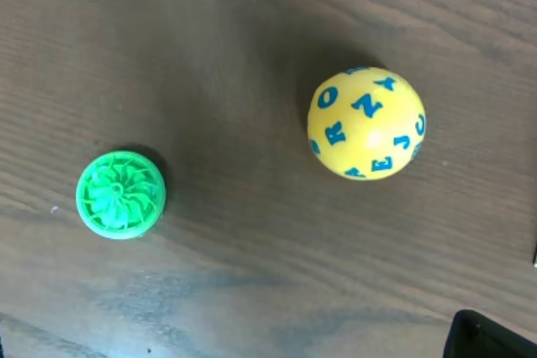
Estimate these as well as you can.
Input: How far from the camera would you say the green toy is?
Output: Looks like 27 centimetres.
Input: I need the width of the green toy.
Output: Close to 5 centimetres.
